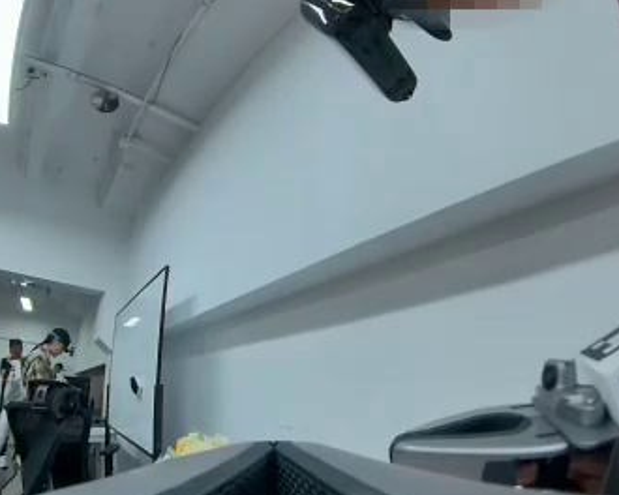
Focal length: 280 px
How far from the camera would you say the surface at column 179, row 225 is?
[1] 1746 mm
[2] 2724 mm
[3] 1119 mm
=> [1] 1746 mm
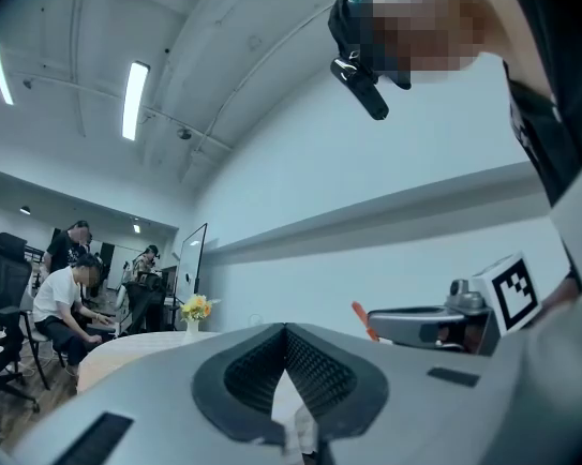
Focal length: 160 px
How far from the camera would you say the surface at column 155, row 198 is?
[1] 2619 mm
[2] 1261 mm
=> [1] 2619 mm
